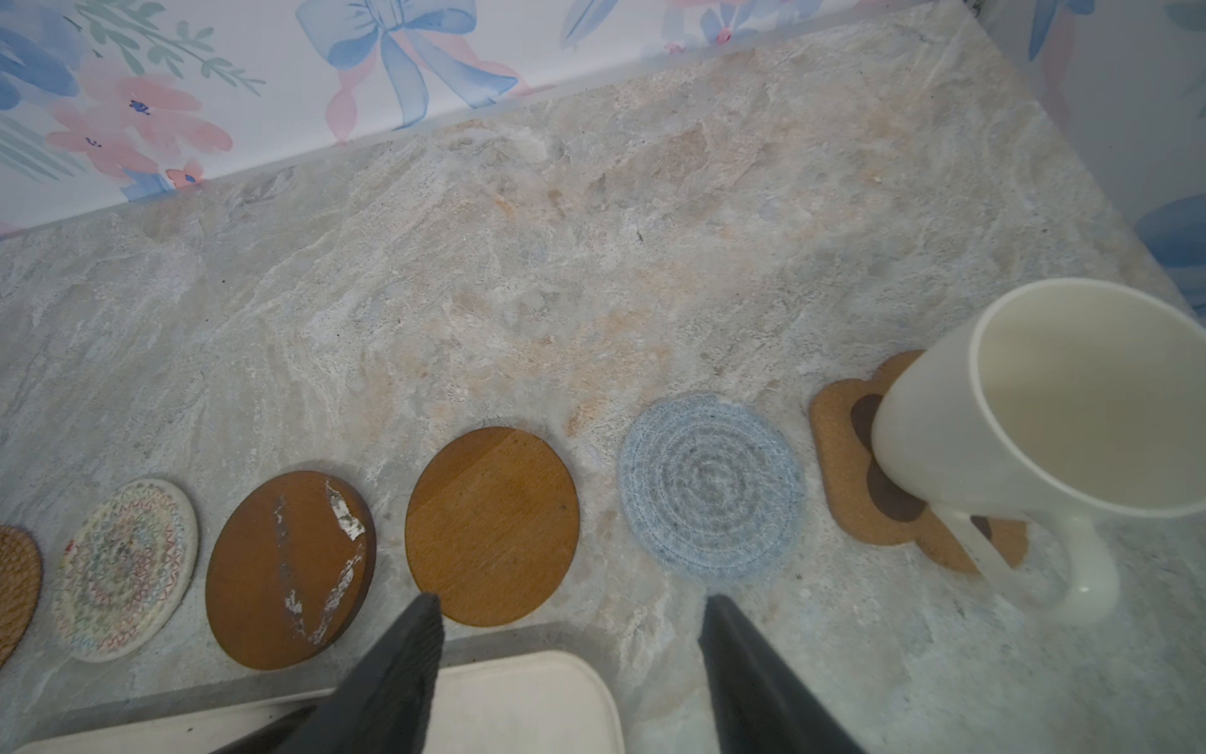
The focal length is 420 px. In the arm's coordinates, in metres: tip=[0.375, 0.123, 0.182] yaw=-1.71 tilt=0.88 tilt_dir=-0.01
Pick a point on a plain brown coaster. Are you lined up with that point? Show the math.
Plain brown coaster: pixel (492, 525)
Spot straight below the gripper: (609, 586)
Offset right in the image ≈ -0.069 m
Offset up in the image ≈ 0.032 m
Image right, in the arm's axes = (cos(yaw), sin(yaw)) = (cos(-1.71), sin(-1.71)) = (-0.139, -0.990)
Image up, in the arm's axes = (-sin(yaw), cos(yaw)) = (0.990, -0.139)
Move = offset right × image right + offset up × image up = -0.069 × (-0.139, -0.990) + 0.032 × (0.990, -0.139) = (0.041, 0.064) m
Target = tip + move = (0.375, 0.123) + (0.041, 0.064) = (0.416, 0.187) m
Length of the move = √(0.041² + 0.064²) = 0.076 m
Lined up (within 0.02 m)? 0.076 ≥ 0.02, so no
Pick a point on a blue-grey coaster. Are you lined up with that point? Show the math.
Blue-grey coaster: pixel (711, 486)
Spot straight below the gripper: (609, 586)
Offset right in the image ≈ 0.064 m
Offset up in the image ≈ 0.050 m
Image right, in the arm's axes = (cos(yaw), sin(yaw)) = (cos(-1.71), sin(-1.71)) = (-0.139, -0.990)
Image up, in the arm's axes = (-sin(yaw), cos(yaw)) = (0.990, -0.139)
Move = offset right × image right + offset up × image up = 0.064 × (-0.139, -0.990) + 0.050 × (0.990, -0.139) = (0.041, -0.070) m
Target = tip + move = (0.375, 0.123) + (0.041, -0.070) = (0.416, 0.053) m
Length of the move = √(0.041² + (-0.070)²) = 0.081 m
Lined up (within 0.02 m)? 0.081 ≥ 0.02, so no
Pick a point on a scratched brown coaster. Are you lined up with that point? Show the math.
Scratched brown coaster: pixel (287, 567)
Spot straight below the gripper: (609, 586)
Offset right in the image ≈ -0.200 m
Offset up in the image ≈ 0.011 m
Image right, in the arm's axes = (cos(yaw), sin(yaw)) = (cos(-1.71), sin(-1.71)) = (-0.139, -0.990)
Image up, in the arm's axes = (-sin(yaw), cos(yaw)) = (0.990, -0.139)
Move = offset right × image right + offset up × image up = -0.200 × (-0.139, -0.990) + 0.011 × (0.990, -0.139) = (0.039, 0.196) m
Target = tip + move = (0.375, 0.123) + (0.039, 0.196) = (0.414, 0.319) m
Length of the move = √(0.039² + 0.196²) = 0.200 m
Lined up (within 0.02 m)? 0.200 ≥ 0.02, so no
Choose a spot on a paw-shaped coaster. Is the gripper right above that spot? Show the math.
Paw-shaped coaster: pixel (848, 457)
Spot straight below the gripper: (609, 586)
Offset right in the image ≈ 0.143 m
Offset up in the image ≈ 0.063 m
Image right, in the arm's axes = (cos(yaw), sin(yaw)) = (cos(-1.71), sin(-1.71)) = (-0.139, -0.990)
Image up, in the arm's axes = (-sin(yaw), cos(yaw)) = (0.990, -0.139)
Move = offset right × image right + offset up × image up = 0.143 × (-0.139, -0.990) + 0.063 × (0.990, -0.139) = (0.042, -0.150) m
Target = tip + move = (0.375, 0.123) + (0.042, -0.150) = (0.417, -0.027) m
Length of the move = √(0.042² + (-0.150)²) = 0.156 m
Lined up (within 0.02 m)? 0.156 ≥ 0.02, so no
